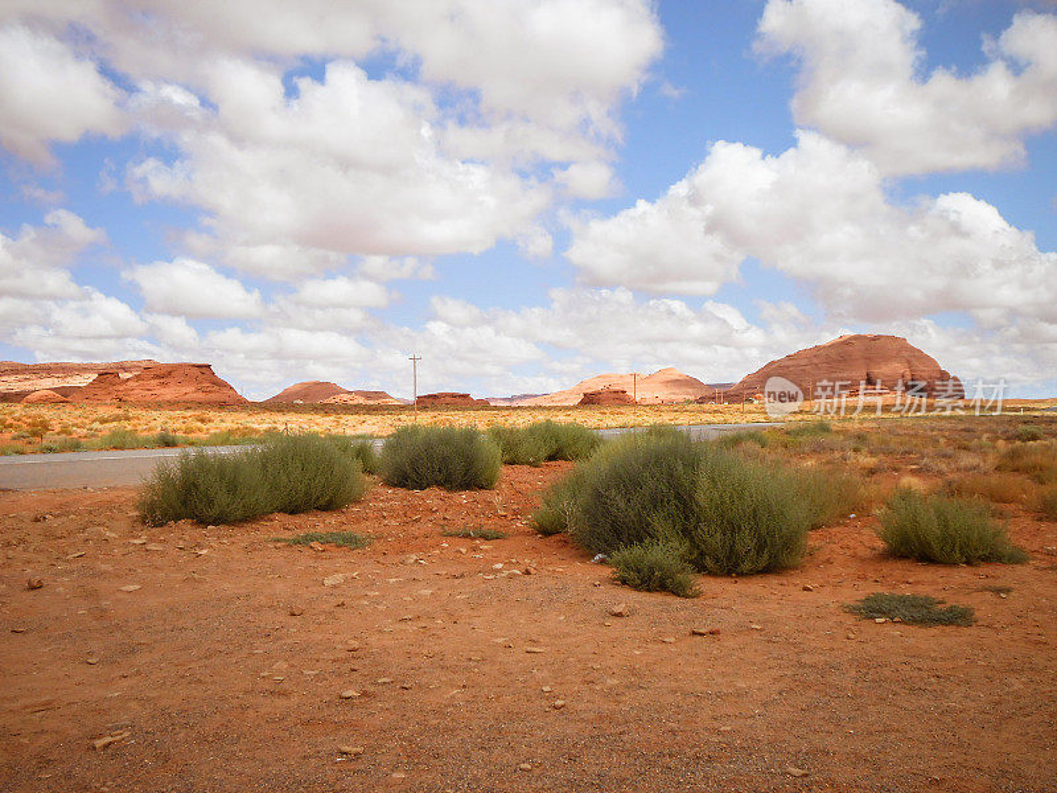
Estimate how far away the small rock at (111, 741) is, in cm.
395.9
